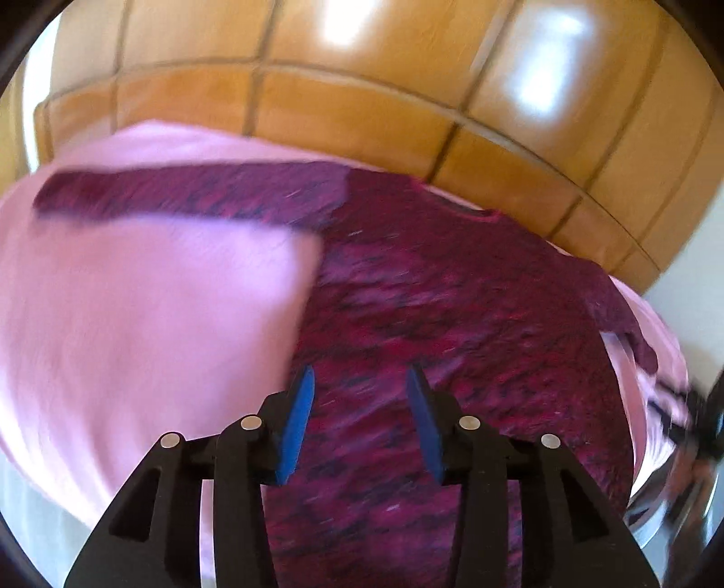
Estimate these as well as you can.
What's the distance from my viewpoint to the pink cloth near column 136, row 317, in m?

0.164

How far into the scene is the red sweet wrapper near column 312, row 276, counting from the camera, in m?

not in frame

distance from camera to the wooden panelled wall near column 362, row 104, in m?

0.450

